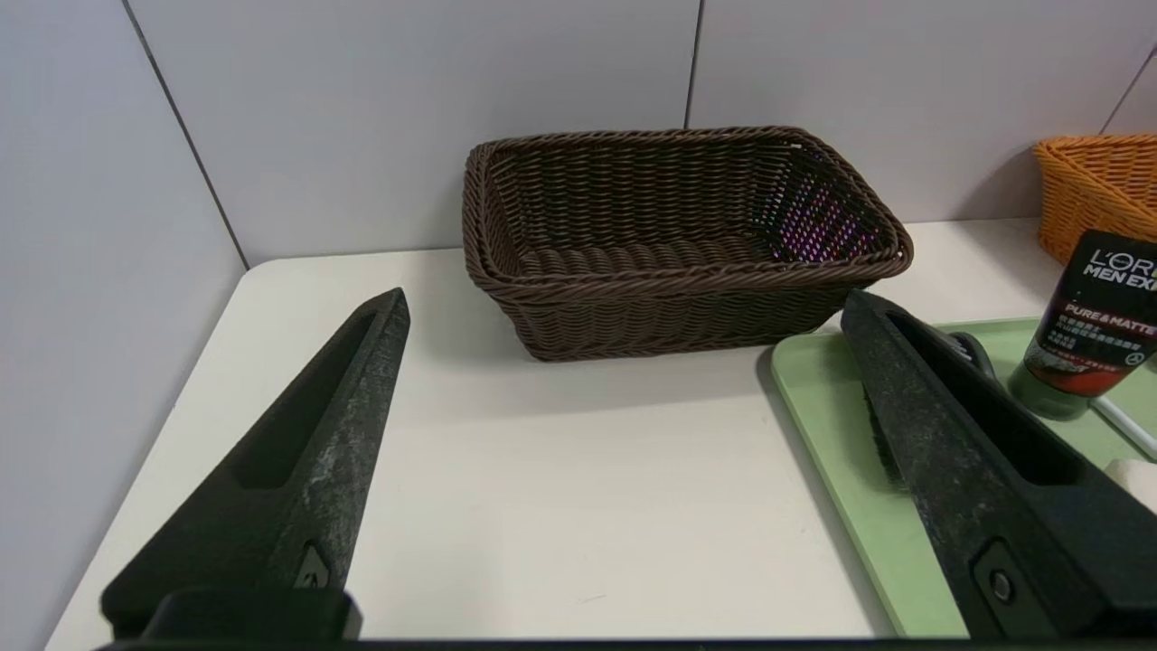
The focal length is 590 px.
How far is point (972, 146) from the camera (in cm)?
53.9
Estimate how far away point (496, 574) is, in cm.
32.0
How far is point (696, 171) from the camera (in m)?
0.510
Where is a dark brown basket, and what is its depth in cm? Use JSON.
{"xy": [676, 240], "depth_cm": 54.0}
